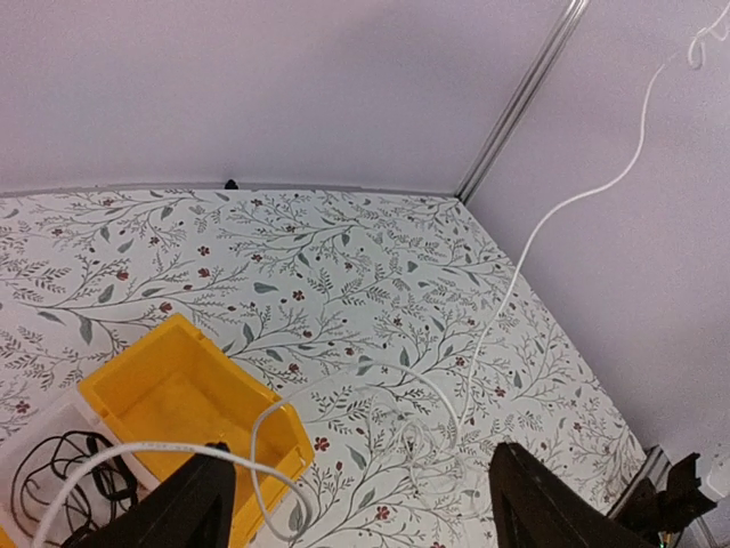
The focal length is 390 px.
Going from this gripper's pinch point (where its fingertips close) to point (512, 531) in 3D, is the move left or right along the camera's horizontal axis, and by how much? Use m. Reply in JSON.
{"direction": "right", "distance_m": 0.038}

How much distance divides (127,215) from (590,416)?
0.79 m

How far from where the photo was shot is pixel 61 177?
468 millimetres

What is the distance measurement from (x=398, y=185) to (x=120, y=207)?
1.838 ft

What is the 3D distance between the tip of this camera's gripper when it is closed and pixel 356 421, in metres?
0.33

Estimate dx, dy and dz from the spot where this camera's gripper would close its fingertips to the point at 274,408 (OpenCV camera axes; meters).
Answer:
(-0.074, 0.066, 0.216)

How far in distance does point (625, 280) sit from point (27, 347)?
36.07 inches

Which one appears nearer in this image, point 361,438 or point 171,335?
point 171,335

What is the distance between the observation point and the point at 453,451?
1.380 feet

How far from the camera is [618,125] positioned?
602 millimetres

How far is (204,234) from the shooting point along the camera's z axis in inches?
20.25

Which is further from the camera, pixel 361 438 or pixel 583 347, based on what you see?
pixel 583 347

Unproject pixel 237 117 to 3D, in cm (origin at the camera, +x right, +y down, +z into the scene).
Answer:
(-19.2, -23.6, 55.4)

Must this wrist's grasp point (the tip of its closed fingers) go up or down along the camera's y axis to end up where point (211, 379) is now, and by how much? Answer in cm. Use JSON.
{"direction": "down", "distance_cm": 5.3}

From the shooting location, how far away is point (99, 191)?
0.49m

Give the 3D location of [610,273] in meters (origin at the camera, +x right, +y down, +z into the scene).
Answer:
(0.484, 0.009, 0.649)

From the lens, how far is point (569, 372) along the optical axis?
60.5 centimetres

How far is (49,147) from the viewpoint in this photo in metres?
0.42

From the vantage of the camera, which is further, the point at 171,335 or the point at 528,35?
the point at 528,35

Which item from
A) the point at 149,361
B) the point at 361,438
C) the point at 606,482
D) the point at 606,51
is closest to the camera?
the point at 149,361

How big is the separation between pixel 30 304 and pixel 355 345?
0.41 m

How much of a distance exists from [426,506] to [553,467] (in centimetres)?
21.9

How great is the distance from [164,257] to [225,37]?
311mm

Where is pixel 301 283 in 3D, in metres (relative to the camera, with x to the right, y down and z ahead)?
(-0.080, 0.020, 0.521)

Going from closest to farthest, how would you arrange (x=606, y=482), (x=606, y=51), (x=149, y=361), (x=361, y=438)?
(x=149, y=361), (x=361, y=438), (x=606, y=482), (x=606, y=51)

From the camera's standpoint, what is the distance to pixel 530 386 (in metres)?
0.55

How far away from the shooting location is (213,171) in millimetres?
608
